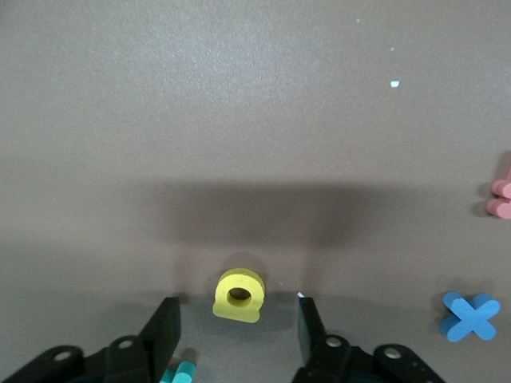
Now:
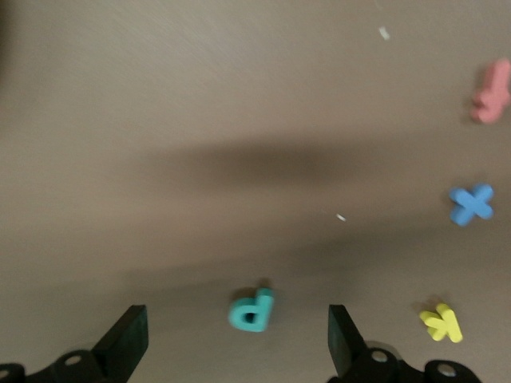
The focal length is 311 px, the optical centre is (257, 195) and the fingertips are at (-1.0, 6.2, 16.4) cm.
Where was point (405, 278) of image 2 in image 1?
out of view
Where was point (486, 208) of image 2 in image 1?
[488, 327]
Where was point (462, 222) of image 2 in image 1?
[454, 336]
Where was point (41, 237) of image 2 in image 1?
out of view
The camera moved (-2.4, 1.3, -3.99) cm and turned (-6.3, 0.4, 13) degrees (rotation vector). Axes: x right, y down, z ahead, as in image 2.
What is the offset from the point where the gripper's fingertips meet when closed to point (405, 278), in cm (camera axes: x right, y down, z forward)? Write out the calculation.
Same point in image 1: out of view, so can't triangulate
Estimated depth ≈ 22.0 cm
Right of the camera = (x − centre x) × depth / focal length = (405 − 257) × 22.0 / 311 = 10.5 cm
Down from the camera = (y − centre y) × depth / focal length = (278 − 195) × 22.0 / 311 = 5.9 cm
Offset = (right, down, depth) − fingertips = (10.5, 5.9, 22.0) − (-1.0, 6.2, 16.4) = (11.5, -0.3, 5.6) cm
Between the fingers? no
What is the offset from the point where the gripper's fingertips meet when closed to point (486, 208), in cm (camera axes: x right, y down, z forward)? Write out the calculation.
Same point in image 1: (488, 327)
Lens distortion: small
Corrected for the turn = (488, 327) rotated by (6.3, -0.4, -13) degrees = (497, 236)
Parallax in y = 236 − 208 = 28 px
Pixels from centre = 236 − 195 = 41 px
Depth = (focal length × move down − pixels from centre × move ahead) / parallax = (311 × 1.3 − 41 × (-3.99)) / 28 = (404.3 − (-163.59)) / 28 = 567.89 / 28 = 20.3 cm
Right of the camera ≈ 15.1 cm
Down from the camera ≈ 0.9 cm
Offset = (right, down, depth) − fingertips = (15.1, 0.9, 20.3) − (-1.0, 6.2, 16.4) = (16.1, -5.3, 3.9) cm
Between the fingers? no
